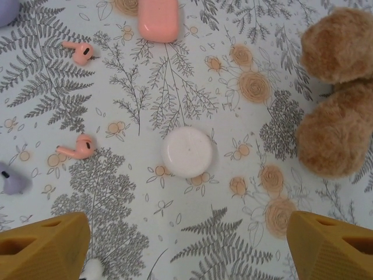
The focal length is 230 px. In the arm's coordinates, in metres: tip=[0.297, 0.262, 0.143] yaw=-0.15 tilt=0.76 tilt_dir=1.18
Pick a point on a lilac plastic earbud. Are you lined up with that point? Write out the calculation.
Lilac plastic earbud: at (11, 180)
Spot straight below the gripper: (158, 212)
Gap right in the picture ≈ -0.121 m
Gap up in the picture ≈ 0.027 m
Picture right, in the arm's axes = (cos(yaw), sin(yaw)) = (cos(-0.15), sin(-0.15)) = (0.989, -0.149)
Picture up, in the arm's axes = (-sin(yaw), cos(yaw)) = (0.149, 0.989)
Move = gap right * picture right + gap up * picture up = -0.121 * (0.989, -0.149) + 0.027 * (0.149, 0.989) = (-0.116, 0.045) m
Target = tip + move = (0.297, 0.262) + (-0.116, 0.045) = (0.181, 0.307) m
Length of the move = sqrt((-0.116)^2 + 0.045^2) = 0.124 m
Lined up (within 0.02 m)? 0.124 >= 0.02, so no
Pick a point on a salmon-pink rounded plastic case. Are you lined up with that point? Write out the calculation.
Salmon-pink rounded plastic case: at (158, 18)
Spot straight below the gripper: (158, 212)
Gap right in the picture ≈ -0.008 m
Gap up in the picture ≈ 0.197 m
Picture right, in the arm's axes = (cos(yaw), sin(yaw)) = (cos(-0.15), sin(-0.15)) = (0.989, -0.149)
Picture up, in the arm's axes = (-sin(yaw), cos(yaw)) = (0.149, 0.989)
Move = gap right * picture right + gap up * picture up = -0.008 * (0.989, -0.149) + 0.197 * (0.149, 0.989) = (0.021, 0.196) m
Target = tip + move = (0.297, 0.262) + (0.021, 0.196) = (0.318, 0.458) m
Length of the move = sqrt(0.021^2 + 0.196^2) = 0.197 m
Lined up (within 0.02 m)? 0.197 >= 0.02, so no
